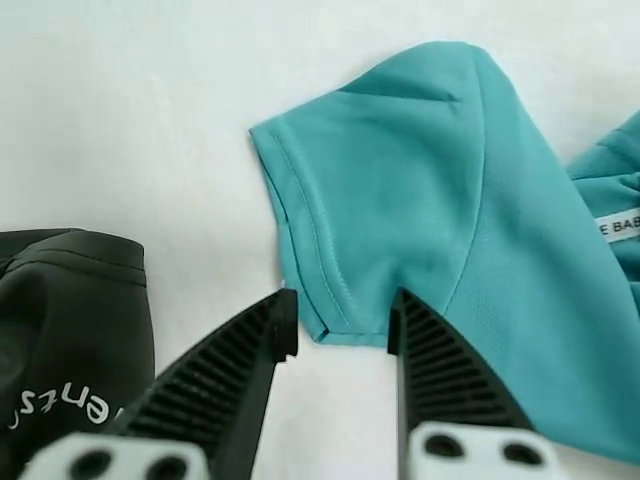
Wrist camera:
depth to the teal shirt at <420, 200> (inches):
7.5
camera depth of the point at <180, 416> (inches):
3.3
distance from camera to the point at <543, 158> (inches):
7.0
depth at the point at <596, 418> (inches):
6.9
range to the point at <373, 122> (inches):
7.8
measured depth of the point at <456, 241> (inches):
7.2
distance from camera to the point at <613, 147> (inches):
7.0
